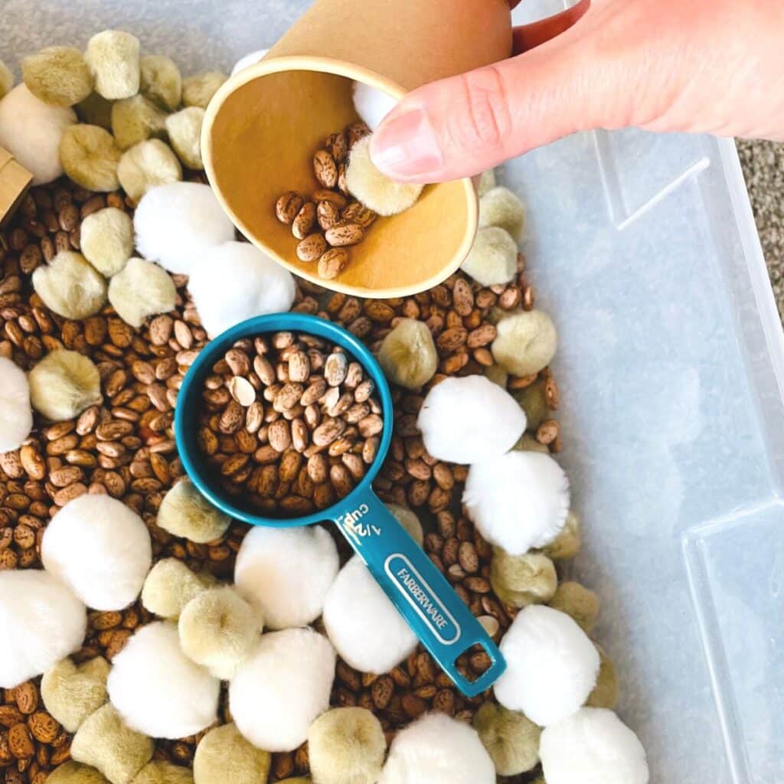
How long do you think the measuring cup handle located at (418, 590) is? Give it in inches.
Roughly 3.0 in

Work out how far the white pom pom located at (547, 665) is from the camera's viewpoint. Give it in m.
Roughly 0.410 m

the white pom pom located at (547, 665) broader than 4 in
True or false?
False

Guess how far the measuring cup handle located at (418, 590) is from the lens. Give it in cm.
Roughly 41.1 cm

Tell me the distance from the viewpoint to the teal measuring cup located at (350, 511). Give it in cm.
Roughly 41.6 cm

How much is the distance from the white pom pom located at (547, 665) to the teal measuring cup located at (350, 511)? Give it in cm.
Roughly 8.2 cm

